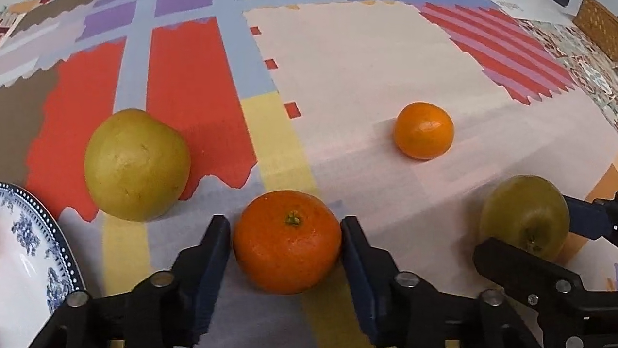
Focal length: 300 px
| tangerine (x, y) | [287, 240] |
